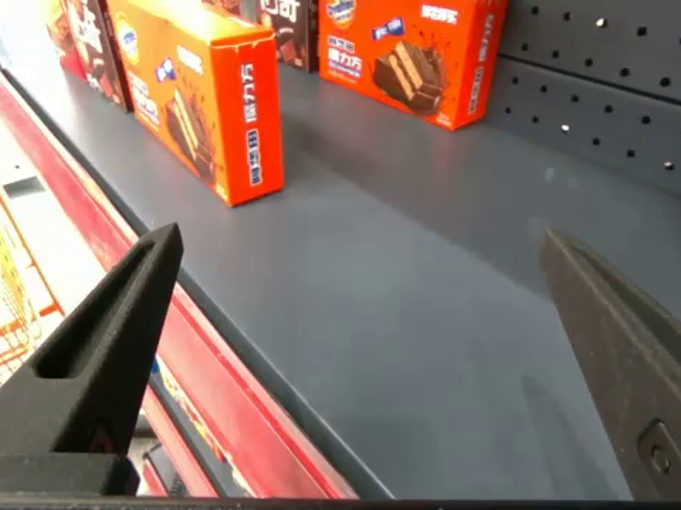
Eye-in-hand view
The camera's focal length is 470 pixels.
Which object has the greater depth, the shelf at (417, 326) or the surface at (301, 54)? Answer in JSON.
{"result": "surface at (301, 54)"}
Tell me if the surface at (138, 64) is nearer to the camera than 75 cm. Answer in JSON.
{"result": true}
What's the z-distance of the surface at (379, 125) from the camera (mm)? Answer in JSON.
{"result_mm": 403}
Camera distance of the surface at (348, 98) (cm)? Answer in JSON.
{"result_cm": 44.5}
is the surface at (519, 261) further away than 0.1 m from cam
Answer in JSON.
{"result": true}
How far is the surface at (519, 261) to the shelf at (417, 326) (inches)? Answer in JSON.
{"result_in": 3.3}
